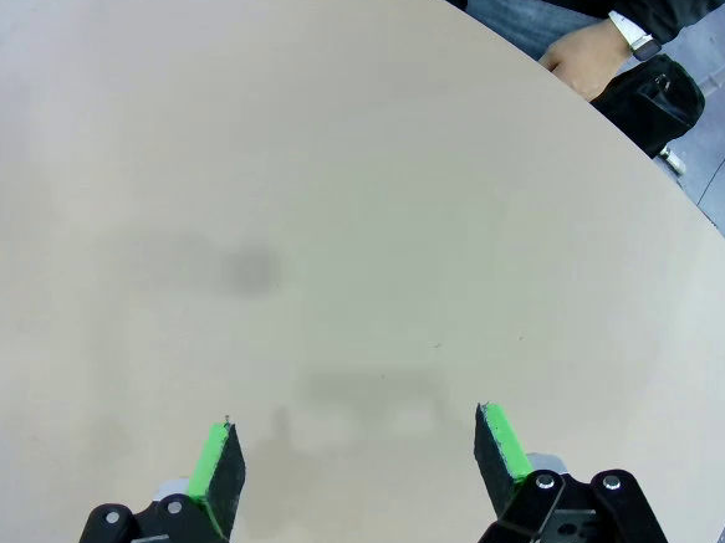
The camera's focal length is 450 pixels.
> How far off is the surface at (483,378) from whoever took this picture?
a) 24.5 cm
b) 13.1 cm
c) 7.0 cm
a) 24.5 cm
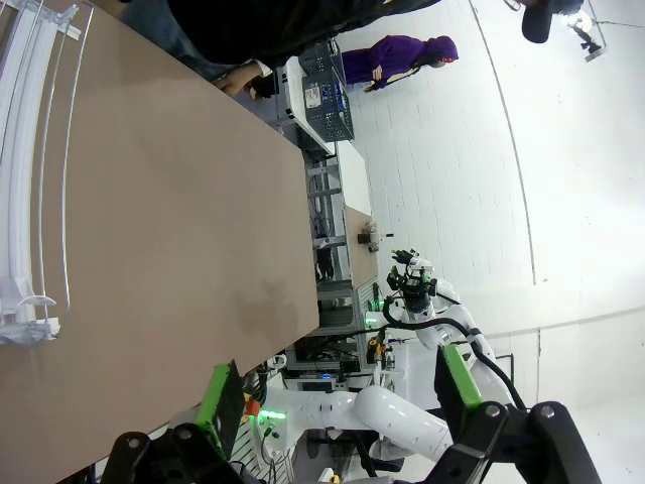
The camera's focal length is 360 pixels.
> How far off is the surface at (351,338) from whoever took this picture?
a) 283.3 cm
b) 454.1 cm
a) 283.3 cm
